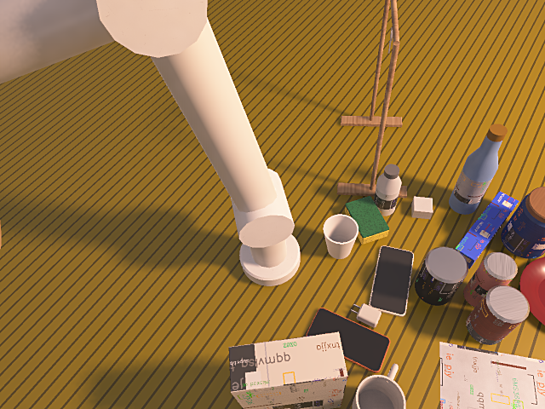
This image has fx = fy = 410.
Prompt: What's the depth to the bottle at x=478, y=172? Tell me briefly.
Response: It's about 81.3cm away.

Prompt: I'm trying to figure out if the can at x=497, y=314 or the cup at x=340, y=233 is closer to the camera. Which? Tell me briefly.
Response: The closer one is the can.

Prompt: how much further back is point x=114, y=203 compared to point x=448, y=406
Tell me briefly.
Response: Depth difference is 32.7cm.

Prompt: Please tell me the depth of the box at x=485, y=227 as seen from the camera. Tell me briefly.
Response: About 85.5cm from the camera.

